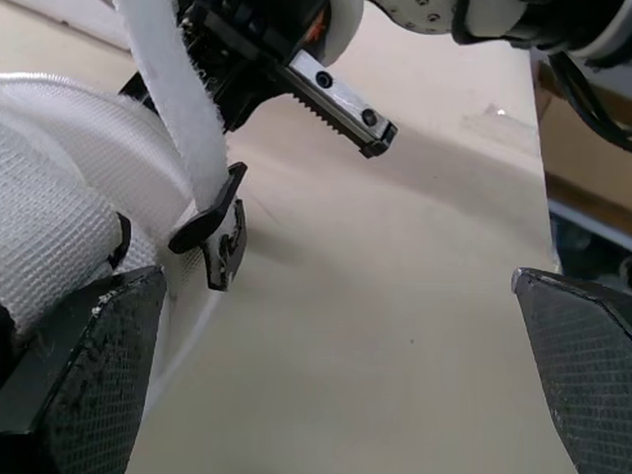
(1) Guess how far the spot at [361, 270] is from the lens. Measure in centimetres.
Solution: 19.9 centimetres
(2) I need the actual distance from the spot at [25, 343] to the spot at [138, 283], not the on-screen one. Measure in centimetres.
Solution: 2.2 centimetres
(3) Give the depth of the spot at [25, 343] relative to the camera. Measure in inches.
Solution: 2.6 inches
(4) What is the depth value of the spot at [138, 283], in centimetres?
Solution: 8.5 centimetres
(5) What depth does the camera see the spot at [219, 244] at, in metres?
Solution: 0.127 metres
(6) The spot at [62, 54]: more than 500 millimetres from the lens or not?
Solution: no
